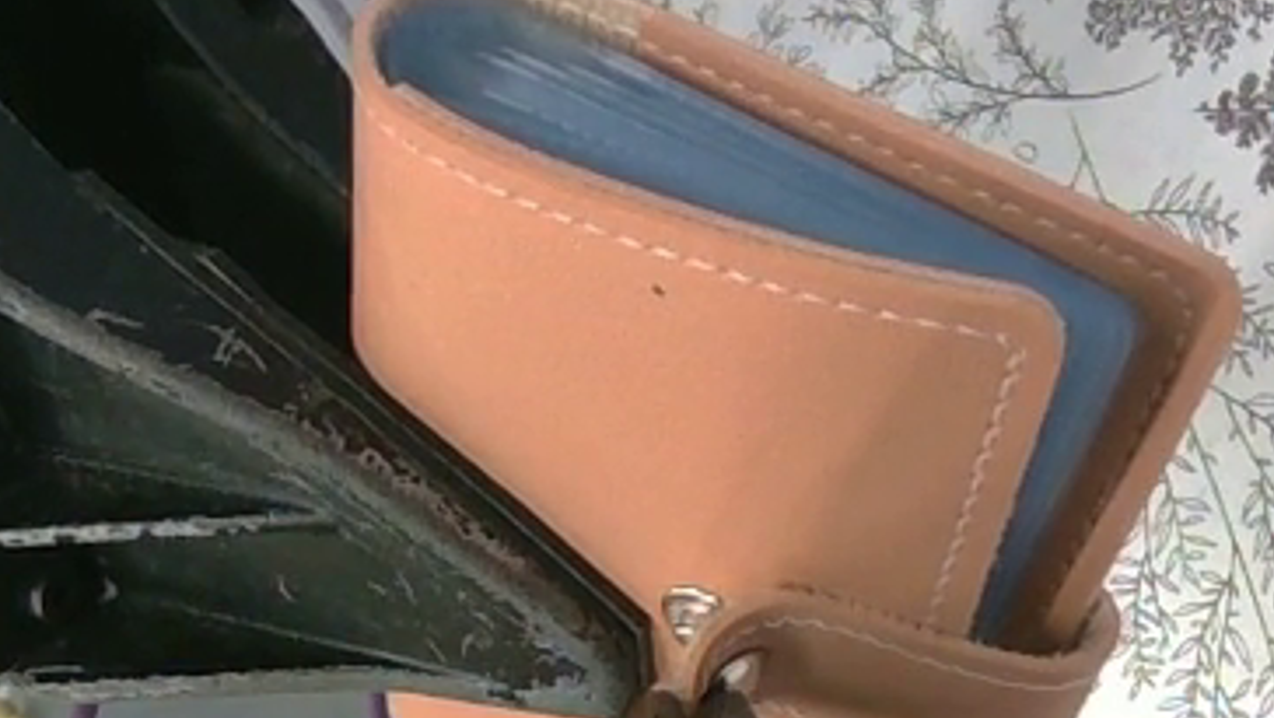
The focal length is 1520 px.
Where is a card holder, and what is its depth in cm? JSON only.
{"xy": [810, 359], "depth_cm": 12.1}
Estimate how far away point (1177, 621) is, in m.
0.311
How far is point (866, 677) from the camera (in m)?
0.143
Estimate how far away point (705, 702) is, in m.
0.139
